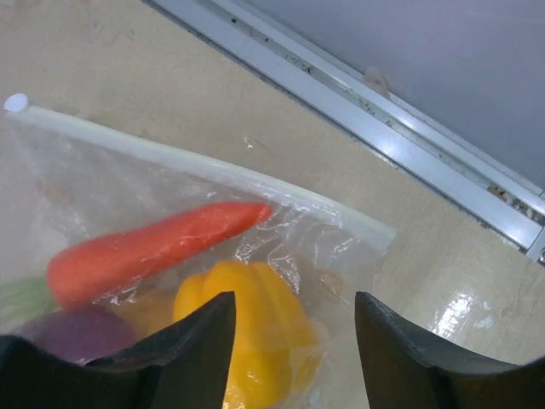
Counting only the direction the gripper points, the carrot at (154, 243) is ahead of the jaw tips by 7.3cm.
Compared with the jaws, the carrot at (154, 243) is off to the left.
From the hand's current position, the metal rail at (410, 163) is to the right.
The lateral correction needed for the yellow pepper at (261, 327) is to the left.
